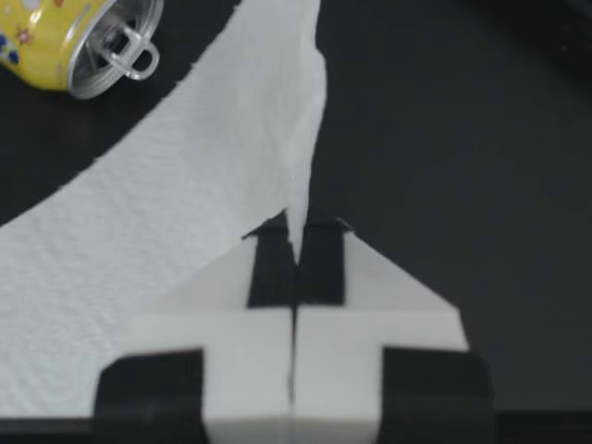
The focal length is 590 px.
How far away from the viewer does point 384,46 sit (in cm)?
28.2

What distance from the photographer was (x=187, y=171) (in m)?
0.238

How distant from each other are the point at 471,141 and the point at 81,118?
6.87 inches

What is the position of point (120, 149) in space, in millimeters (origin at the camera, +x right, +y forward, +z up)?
(-70, 241, 33)

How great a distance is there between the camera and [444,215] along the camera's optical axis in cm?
26.5

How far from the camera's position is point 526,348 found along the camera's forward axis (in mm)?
255

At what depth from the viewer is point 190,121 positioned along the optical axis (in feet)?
0.808

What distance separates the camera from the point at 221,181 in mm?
236

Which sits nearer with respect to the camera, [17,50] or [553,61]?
[17,50]

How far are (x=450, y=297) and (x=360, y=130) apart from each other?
8.5cm

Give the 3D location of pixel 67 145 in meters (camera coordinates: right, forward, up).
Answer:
(-0.093, 0.242, 0.035)

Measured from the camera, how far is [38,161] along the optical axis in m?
0.238

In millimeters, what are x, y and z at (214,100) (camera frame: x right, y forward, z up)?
(-34, 250, 55)

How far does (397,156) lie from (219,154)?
83 mm

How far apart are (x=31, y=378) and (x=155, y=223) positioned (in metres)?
0.071

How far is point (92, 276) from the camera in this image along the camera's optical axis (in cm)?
22.1

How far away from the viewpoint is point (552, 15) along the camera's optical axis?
0.955 feet

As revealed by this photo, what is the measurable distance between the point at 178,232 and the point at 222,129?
0.157 feet

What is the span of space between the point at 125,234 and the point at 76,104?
63 mm
